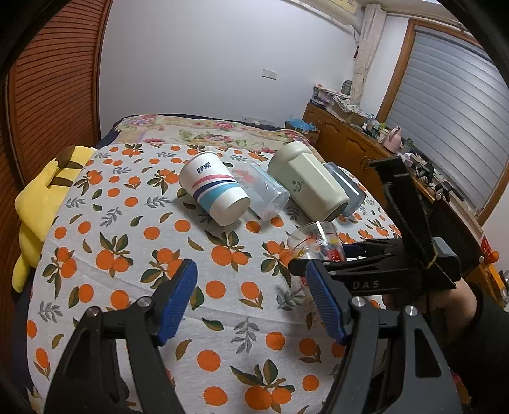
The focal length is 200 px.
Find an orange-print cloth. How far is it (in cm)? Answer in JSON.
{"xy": [251, 347], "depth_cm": 15.4}
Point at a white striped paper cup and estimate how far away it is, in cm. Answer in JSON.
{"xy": [205, 177], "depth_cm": 23.5}
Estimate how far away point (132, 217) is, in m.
0.222
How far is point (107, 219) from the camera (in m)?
0.206
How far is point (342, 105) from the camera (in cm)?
156.4
